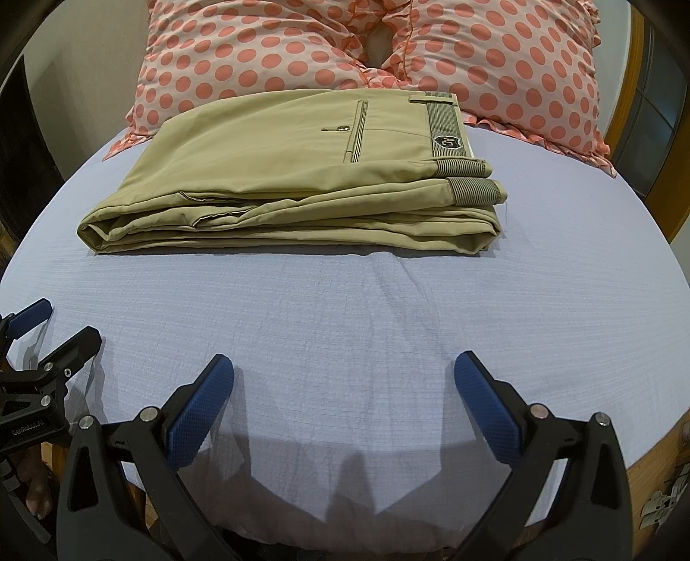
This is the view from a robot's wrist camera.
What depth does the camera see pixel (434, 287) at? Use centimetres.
12.6cm
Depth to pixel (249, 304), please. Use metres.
0.125m
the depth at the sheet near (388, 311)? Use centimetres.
12.1cm
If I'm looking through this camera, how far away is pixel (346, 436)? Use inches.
3.5in
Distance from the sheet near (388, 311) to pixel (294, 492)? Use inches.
3.5in
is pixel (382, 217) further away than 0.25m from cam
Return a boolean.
False
